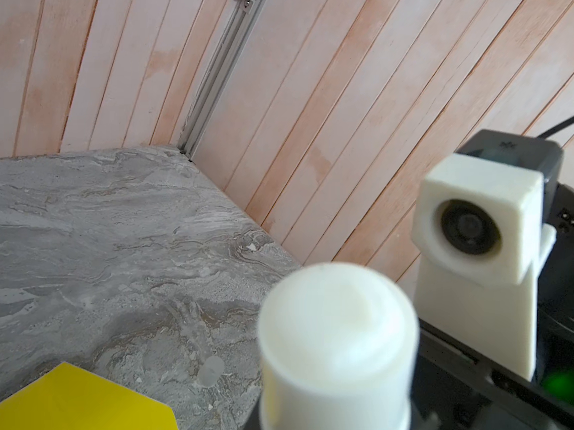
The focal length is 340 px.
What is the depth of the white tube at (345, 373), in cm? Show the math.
Physical size ≈ 2.2 cm
Opposite edges: (262, 373), (412, 373)
Size in the image = 412 - 262 = 150 px
Distance = focal length · physical size / size in the image = 340 · 2.2 / 150 = 5.0 cm
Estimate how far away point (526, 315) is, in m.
0.12
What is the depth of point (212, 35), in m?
0.72
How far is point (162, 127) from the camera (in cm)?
75.6
